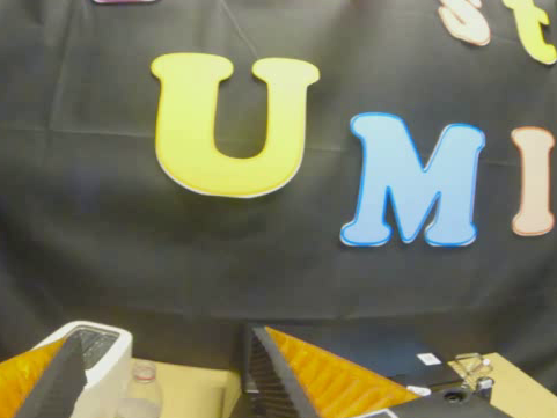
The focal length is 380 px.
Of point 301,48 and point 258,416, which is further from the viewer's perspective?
point 301,48

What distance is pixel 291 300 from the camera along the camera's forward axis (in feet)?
2.57

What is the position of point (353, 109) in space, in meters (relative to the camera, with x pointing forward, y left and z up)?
(0.792, -0.178, 0.241)

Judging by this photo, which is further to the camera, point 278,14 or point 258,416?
point 278,14

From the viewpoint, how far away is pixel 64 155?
26.67 inches

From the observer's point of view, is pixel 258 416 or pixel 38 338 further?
pixel 38 338

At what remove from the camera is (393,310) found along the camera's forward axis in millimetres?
820

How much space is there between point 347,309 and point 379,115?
0.48m

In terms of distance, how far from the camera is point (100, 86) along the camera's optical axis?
2.280 ft

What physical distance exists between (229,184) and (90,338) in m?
0.42

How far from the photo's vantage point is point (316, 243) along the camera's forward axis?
0.77 meters

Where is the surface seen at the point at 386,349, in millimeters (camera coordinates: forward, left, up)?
(586, -203, -269)

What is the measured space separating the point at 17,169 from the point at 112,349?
0.50 m

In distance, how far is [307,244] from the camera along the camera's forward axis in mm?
768

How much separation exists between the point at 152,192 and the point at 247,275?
0.28 m

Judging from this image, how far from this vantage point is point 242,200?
28.85 inches

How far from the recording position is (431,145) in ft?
2.71

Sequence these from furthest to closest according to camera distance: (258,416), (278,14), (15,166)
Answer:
(278,14) > (15,166) > (258,416)

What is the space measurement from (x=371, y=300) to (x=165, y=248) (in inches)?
18.76

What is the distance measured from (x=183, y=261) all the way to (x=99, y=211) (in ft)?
0.70

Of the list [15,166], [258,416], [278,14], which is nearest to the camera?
[258,416]

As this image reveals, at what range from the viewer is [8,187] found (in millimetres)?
661

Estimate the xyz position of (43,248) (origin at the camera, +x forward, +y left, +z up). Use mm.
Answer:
(697, 510, -113)
